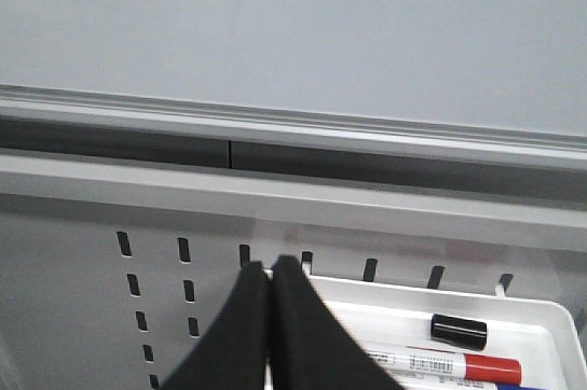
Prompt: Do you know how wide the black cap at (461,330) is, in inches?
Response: Something like 0.7 inches.

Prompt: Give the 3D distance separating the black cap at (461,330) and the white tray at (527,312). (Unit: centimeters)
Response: About 4.7 centimeters apart.

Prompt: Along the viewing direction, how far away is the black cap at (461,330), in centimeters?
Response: Close to 33.8 centimeters.

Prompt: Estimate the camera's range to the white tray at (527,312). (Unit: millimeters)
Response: Maybe 346 millimeters.

